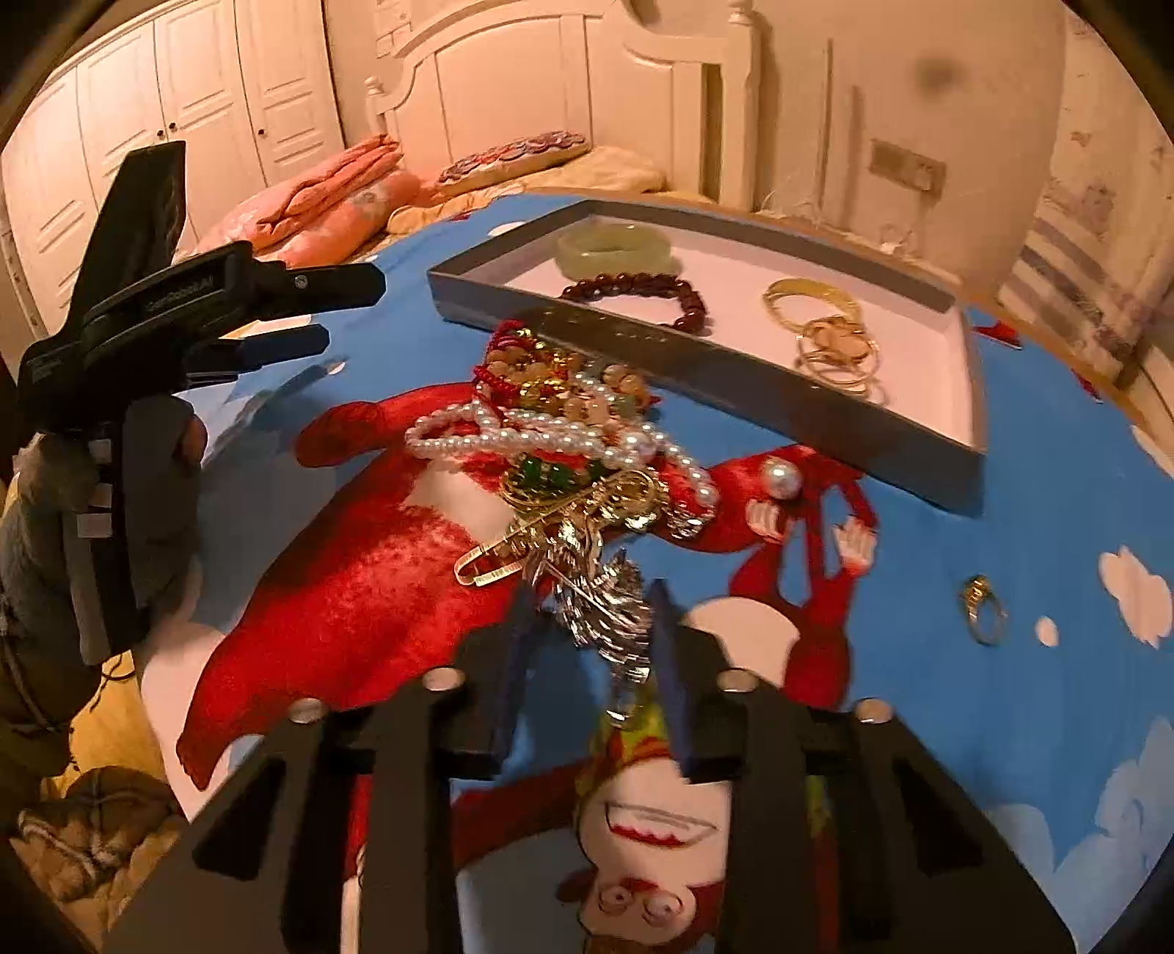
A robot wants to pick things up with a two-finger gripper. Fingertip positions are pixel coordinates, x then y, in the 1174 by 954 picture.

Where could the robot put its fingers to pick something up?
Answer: [[724, 444], [835, 526]]

